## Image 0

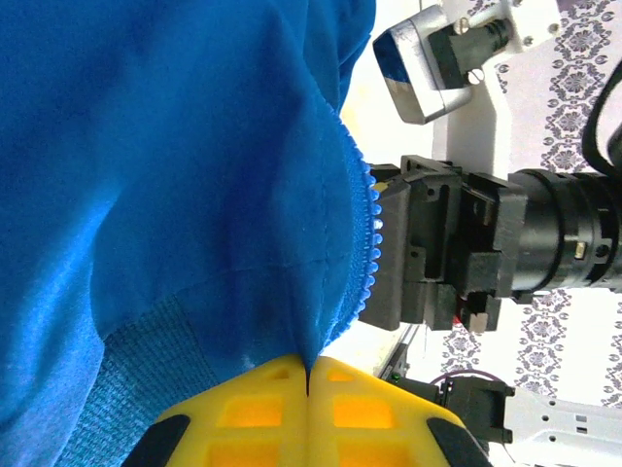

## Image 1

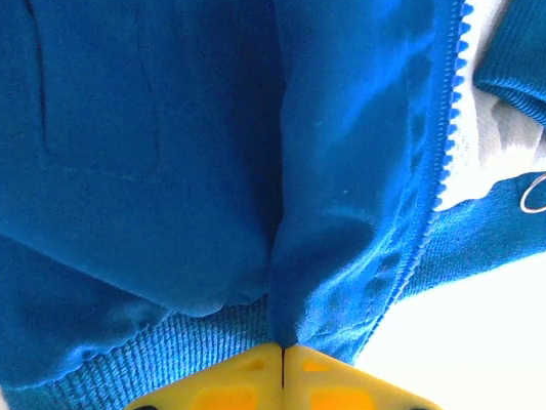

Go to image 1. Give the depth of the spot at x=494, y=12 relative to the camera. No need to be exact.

Roughly 13 cm from the viewpoint.

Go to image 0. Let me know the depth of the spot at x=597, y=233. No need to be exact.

Its depth is about 17 cm.

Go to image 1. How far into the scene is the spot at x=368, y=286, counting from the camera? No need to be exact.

Roughly 12 cm.

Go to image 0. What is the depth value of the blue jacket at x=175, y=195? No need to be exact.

I'd say 12 cm.

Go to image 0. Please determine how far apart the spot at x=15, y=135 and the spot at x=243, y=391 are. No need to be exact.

Best guess: 8 cm.

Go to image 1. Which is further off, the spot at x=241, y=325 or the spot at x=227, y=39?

The spot at x=241, y=325, by depth.

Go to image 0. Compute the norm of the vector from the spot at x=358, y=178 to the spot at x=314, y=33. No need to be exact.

Straight line: 11 cm.

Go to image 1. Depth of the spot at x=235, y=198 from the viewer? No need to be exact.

About 10 cm.

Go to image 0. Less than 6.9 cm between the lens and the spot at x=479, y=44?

No.

